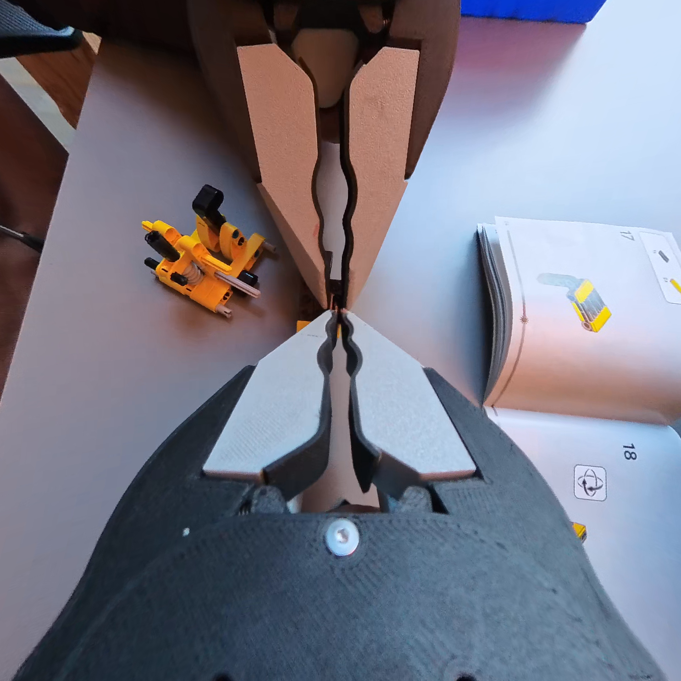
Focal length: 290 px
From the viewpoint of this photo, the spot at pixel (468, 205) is 0.192 m away.
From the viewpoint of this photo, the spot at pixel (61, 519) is 0.140 m away.
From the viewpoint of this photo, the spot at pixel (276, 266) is 0.178 m away.
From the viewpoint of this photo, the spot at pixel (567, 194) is 0.195 m away.
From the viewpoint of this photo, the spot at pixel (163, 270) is 0.143 m away.
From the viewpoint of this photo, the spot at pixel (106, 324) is 0.166 m away.
